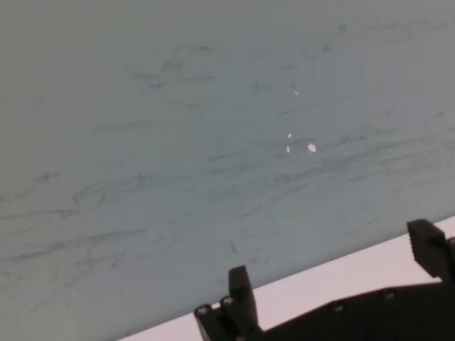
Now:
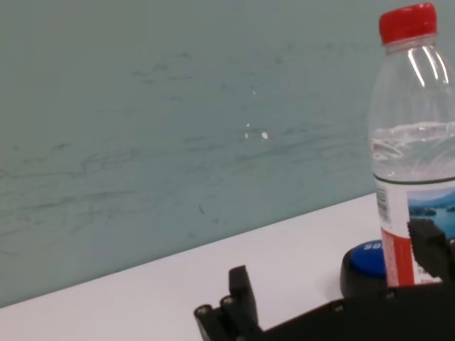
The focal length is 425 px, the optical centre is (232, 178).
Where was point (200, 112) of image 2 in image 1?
[226, 122]
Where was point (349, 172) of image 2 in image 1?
[425, 189]
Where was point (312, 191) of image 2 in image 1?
[377, 217]
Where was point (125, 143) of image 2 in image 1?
[129, 168]
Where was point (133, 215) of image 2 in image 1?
[144, 261]
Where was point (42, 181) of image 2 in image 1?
[23, 224]
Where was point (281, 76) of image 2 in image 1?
[330, 69]
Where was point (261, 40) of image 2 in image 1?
[303, 23]
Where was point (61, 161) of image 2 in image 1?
[46, 197]
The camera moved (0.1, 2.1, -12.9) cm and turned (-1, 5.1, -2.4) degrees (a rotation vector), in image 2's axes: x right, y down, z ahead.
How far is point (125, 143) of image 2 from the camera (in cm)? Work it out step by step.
Match in image 1: (129, 168)
Lens distortion: small
Corrected for the turn = (129, 168) rotated by (1, -5.1, 2.4) degrees = (89, 155)
Parallax in x = 89 - 125 = -36 px
Pixels from centre = 89 - 232 = -143 px
Depth = (focal length × move right - pixels from centre × move ahead) / parallax = (425 × 0.1 - (-143) × (-12.9)) / (-36) = (42.5 - 1844.7) / (-36) = -1802.2 / (-36) = 50.1 cm
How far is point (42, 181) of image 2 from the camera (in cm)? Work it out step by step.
Match in image 1: (23, 224)
Lens distortion: small
Corrected for the turn = (23, 224) rotated by (1, -5.1, 2.4) degrees = (-28, 209)
Parallax in x = -28 - 42 = -70 px
Pixels from centre = -28 - 232 = -260 px
Depth = (focal length × move right - pixels from centre × move ahead) / parallax = (425 × 0.1 - (-260) × (-12.9)) / (-70) = (42.5 - 3354) / (-70) = -3311.5 / (-70) = 47.3 cm
